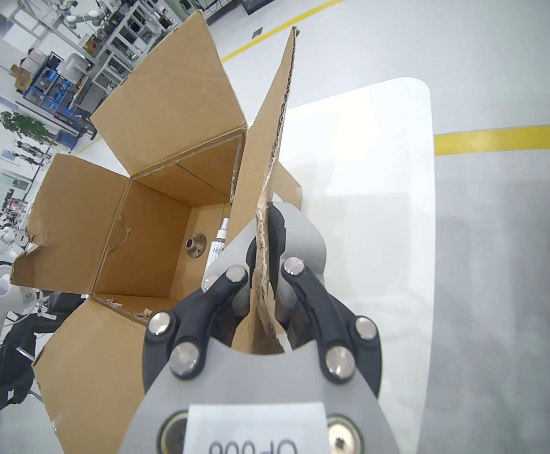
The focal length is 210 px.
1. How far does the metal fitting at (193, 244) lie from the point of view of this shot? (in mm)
448 mm
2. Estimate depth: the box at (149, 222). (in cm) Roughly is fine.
44 cm
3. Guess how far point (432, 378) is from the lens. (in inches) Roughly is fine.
23 in
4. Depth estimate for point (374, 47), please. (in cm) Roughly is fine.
116 cm
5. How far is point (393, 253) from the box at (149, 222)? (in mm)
451 mm
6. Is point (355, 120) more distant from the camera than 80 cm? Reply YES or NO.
NO
